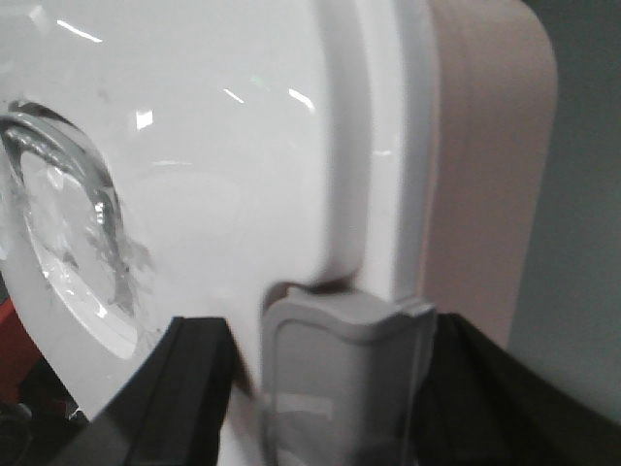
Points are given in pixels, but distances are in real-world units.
the spot at (180,279)–the spot at (71,41) distance: 6.5 cm.
the spot at (71,41) depth from viewpoint: 12.1 cm.
the spot at (180,279) observed depth: 12.3 cm.
depth reading for the spot at (506,174): 9.7 cm.
camera-to-spot at (374,265) distance: 8.7 cm.
farther from lens, the spot at (216,314) or the spot at (290,115): The spot at (216,314).
